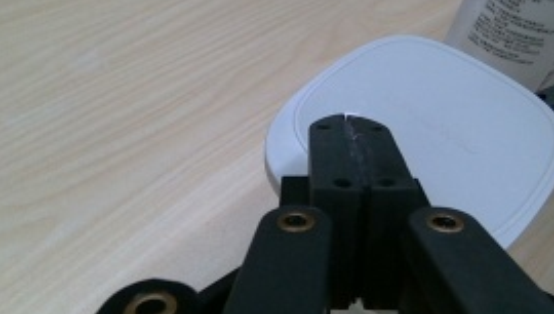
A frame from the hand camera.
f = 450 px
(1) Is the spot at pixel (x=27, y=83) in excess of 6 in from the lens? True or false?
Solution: True
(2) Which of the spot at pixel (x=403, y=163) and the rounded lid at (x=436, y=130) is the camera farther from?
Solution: The rounded lid at (x=436, y=130)
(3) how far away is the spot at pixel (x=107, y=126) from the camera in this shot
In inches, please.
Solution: Around 11.0 in
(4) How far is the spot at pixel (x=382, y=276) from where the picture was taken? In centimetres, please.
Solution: Around 8.6 cm
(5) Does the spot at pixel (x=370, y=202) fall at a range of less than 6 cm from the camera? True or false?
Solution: False
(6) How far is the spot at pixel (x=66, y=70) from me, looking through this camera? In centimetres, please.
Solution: Around 30.8 cm
